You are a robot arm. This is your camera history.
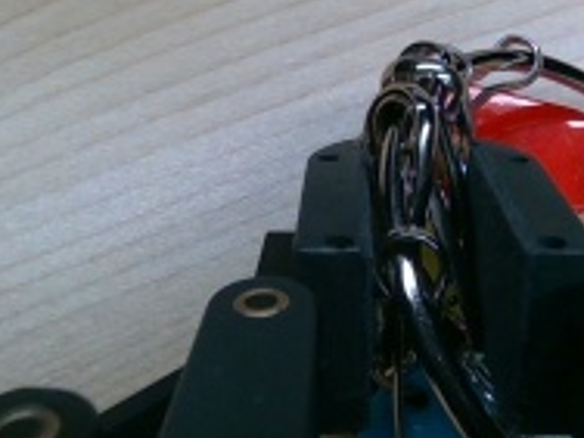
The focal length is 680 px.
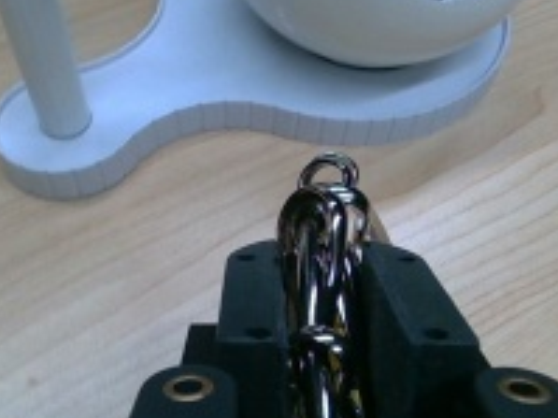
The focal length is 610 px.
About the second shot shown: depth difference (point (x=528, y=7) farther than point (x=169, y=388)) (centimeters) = 27
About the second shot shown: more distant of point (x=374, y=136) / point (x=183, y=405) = point (x=374, y=136)
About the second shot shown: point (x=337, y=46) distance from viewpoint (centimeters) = 24
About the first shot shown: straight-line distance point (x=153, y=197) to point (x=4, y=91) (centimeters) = 4
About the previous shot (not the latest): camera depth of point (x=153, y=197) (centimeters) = 13
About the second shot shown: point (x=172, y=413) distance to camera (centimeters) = 6
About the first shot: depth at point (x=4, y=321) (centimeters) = 12
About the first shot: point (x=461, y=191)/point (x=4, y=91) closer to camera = point (x=461, y=191)
